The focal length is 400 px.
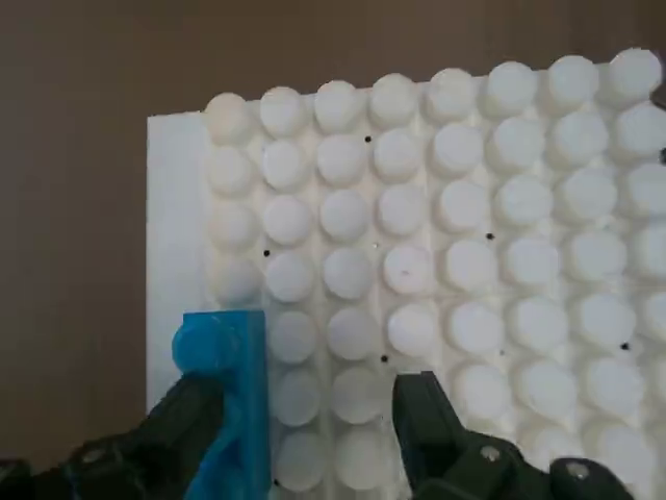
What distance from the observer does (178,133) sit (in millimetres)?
254

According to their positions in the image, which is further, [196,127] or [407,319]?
[196,127]

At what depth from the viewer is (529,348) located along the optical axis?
0.660 ft

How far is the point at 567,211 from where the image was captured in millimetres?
208

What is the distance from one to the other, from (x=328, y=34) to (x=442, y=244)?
160mm

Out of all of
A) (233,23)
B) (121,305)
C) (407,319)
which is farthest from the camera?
(233,23)

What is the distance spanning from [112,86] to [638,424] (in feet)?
1.211

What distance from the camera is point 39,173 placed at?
26.9 centimetres

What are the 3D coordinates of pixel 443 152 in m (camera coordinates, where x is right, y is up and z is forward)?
(0.057, 0.054, 0.214)

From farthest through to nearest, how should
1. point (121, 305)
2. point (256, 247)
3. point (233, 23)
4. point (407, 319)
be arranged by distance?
point (233, 23) → point (121, 305) → point (256, 247) → point (407, 319)

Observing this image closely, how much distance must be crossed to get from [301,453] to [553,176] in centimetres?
19.7

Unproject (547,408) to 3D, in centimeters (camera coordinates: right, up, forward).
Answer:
(10.3, -7.5, 19.4)

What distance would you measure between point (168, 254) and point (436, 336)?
0.164m

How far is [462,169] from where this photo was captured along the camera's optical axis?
0.699ft

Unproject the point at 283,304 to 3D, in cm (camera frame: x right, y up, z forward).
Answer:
(-2.8, -2.7, 21.8)

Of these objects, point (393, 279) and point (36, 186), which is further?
point (36, 186)

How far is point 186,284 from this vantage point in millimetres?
241

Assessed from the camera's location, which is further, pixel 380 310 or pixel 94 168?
pixel 94 168

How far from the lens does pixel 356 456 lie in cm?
19.9

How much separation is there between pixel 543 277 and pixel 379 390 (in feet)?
0.331

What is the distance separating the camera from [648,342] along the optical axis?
7.91 inches

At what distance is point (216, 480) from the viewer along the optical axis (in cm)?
16.3

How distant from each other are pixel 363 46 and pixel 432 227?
133 mm
